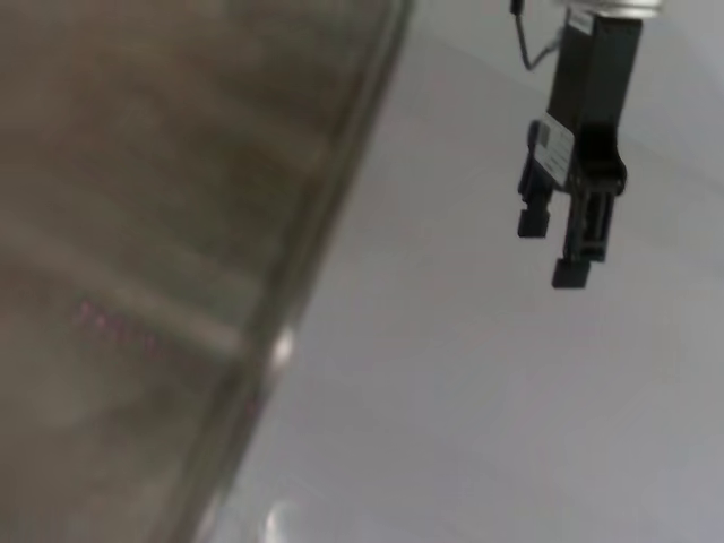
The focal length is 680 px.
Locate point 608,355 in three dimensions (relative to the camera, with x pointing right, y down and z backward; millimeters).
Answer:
(215, 75, -622)

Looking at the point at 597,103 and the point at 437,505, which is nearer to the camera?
the point at 597,103

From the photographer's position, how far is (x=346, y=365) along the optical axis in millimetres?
564

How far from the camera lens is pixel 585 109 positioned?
1.252 feet

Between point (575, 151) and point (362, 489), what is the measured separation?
0.30 m

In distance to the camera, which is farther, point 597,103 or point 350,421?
point 350,421

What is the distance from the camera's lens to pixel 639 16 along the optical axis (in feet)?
1.17

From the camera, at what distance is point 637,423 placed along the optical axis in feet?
1.99

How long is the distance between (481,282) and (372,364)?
0.13m

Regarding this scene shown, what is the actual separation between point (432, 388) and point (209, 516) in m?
0.20

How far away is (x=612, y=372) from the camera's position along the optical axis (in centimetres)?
61.7

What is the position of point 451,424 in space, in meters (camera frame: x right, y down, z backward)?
(0.068, 0.125, -0.565)

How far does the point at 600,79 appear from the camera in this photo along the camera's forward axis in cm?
37.4

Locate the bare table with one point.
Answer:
(453, 396)

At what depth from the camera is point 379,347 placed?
1.877 feet

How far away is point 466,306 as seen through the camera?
599 mm

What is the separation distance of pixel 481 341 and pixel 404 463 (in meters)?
0.12
